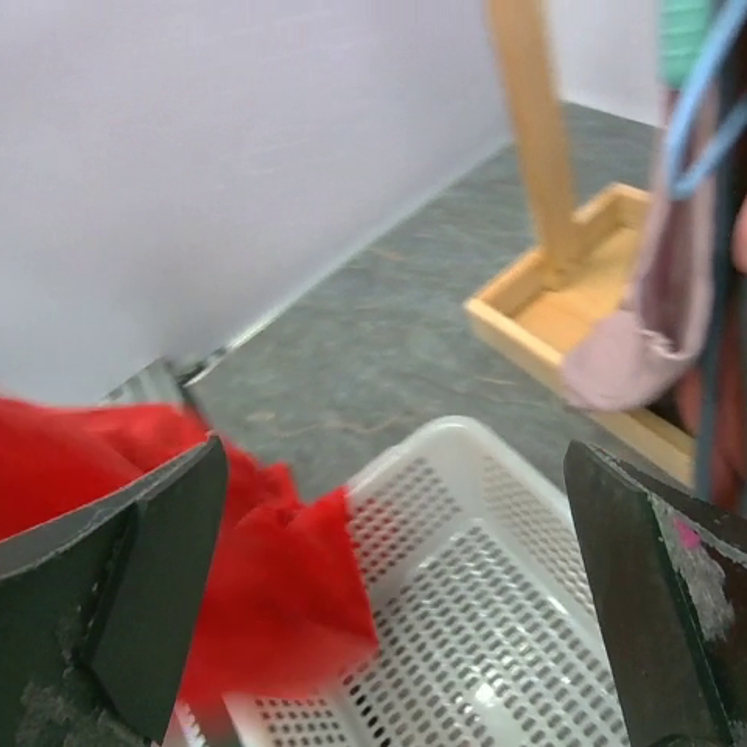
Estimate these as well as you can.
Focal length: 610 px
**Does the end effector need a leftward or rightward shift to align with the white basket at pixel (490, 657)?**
right

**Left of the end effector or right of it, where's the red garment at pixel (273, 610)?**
left

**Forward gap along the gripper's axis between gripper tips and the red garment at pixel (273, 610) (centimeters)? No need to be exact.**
7 cm

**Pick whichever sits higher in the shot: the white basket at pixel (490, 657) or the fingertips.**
the fingertips

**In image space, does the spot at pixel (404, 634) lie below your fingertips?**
yes

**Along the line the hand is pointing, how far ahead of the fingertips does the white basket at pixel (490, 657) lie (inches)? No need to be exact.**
2 in

